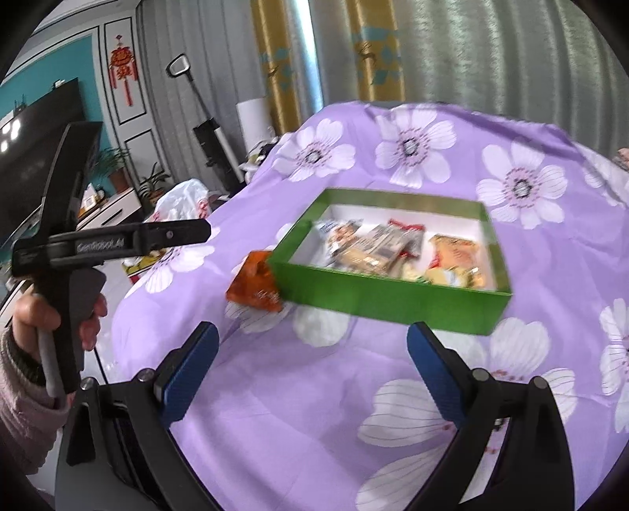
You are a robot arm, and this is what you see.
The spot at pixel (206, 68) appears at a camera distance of 45.0in.
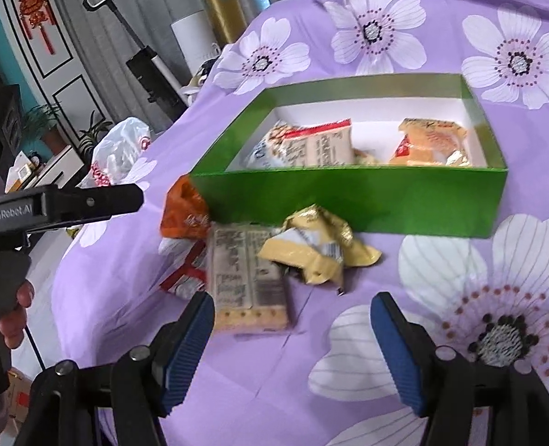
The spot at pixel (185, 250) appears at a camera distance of 11.7in.
